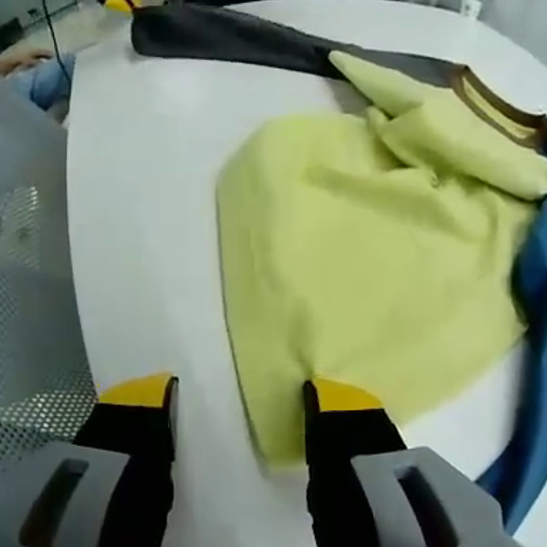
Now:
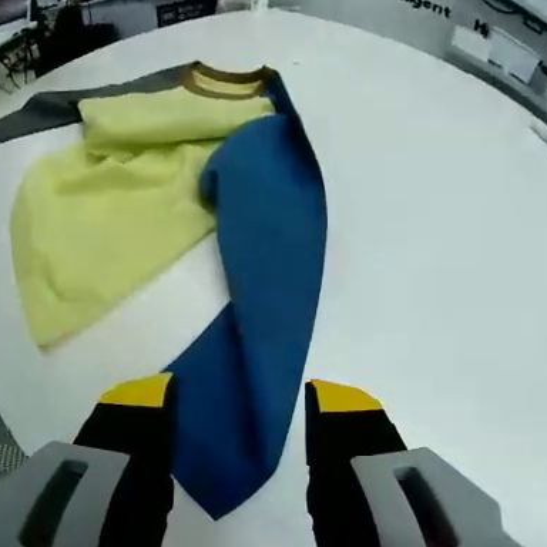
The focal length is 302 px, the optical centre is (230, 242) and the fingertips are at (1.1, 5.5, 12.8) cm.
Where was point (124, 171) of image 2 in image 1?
[439, 205]
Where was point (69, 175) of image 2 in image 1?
[339, 163]
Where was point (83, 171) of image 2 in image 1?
[366, 171]
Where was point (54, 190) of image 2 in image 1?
[306, 173]
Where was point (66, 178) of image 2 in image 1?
[332, 167]
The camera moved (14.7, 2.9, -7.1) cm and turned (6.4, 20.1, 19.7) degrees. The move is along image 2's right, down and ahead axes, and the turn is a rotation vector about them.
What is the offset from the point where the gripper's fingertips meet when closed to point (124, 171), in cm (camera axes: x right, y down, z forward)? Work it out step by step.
Match in image 1: (439, 205)
Lens distortion: too large to triangulate
Depth ~ 25.6 cm
Right of the camera ~ -9.6 cm
Down from the camera ~ -6.4 cm
From the fingertips = (right, down, depth) - fingertips = (-9.6, -6.4, 25.6) - (1.1, 5.5, 12.8) = (-10.7, -11.9, 12.8) cm
Between the fingers? no
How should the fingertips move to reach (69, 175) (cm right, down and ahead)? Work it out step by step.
Match in image 1: (339, 163)
Lens distortion: too large to triangulate
Depth ~ 26.3 cm
Right of the camera ~ -16.0 cm
Down from the camera ~ -6.6 cm
From the fingertips = (right, down, depth) - fingertips = (-16.0, -6.6, 26.3) - (1.1, 5.5, 12.8) = (-17.1, -12.1, 13.5) cm
Between the fingers? no
